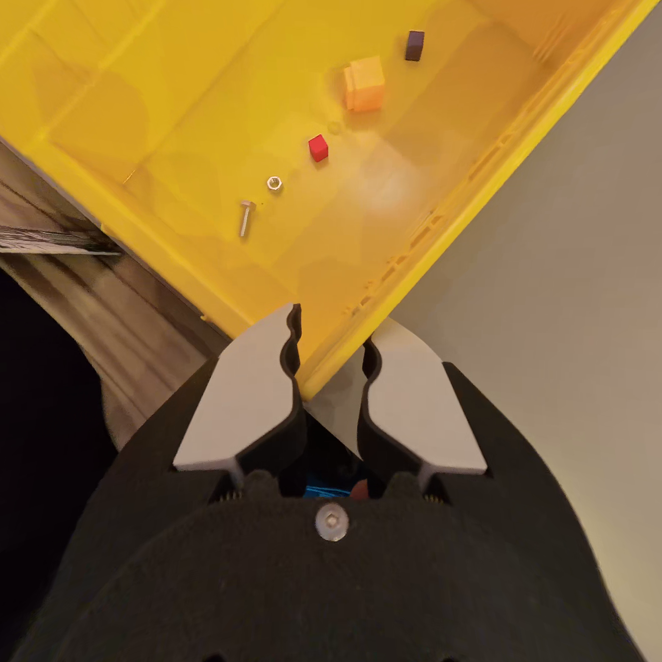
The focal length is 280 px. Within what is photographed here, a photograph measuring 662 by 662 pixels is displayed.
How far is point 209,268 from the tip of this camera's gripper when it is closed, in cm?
9.4

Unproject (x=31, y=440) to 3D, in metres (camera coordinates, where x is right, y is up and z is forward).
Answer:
(-0.178, -0.065, 0.166)

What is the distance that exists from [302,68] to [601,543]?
38.8cm

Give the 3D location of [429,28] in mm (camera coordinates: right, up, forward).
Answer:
(70, 217, 199)

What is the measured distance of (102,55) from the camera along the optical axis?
0.151 metres

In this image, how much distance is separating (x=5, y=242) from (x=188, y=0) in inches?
7.36

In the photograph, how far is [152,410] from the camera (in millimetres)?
220

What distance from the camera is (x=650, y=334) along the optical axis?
0.617 feet

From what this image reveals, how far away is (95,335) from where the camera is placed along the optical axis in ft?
0.730

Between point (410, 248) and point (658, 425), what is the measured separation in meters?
0.206

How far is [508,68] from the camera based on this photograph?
0.641 feet

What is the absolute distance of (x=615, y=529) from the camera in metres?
0.184

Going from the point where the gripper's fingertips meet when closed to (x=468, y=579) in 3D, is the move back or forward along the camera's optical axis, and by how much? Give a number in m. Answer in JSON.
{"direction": "back", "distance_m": 0.100}

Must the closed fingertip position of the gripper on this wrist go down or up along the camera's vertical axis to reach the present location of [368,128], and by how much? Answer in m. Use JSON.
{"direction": "up", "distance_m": 0.136}

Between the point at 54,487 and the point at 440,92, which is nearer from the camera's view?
the point at 54,487

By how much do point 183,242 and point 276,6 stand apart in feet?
0.609

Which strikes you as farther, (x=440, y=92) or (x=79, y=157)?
(x=440, y=92)

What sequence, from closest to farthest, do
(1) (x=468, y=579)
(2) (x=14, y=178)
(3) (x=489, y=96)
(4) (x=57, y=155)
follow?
(1) (x=468, y=579)
(4) (x=57, y=155)
(3) (x=489, y=96)
(2) (x=14, y=178)

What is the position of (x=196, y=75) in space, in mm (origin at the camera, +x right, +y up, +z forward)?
(-93, 177, 192)

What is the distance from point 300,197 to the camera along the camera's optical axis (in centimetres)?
20.0

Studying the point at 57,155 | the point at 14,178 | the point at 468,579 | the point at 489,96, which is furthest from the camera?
the point at 14,178

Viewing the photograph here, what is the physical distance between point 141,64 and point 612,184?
316 millimetres

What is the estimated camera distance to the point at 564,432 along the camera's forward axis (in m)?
0.188

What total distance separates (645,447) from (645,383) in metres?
0.043

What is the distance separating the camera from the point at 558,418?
0.189m

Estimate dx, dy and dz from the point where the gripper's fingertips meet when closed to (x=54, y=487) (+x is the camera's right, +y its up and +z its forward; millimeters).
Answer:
(-167, -104, 24)

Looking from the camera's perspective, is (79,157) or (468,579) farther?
(79,157)
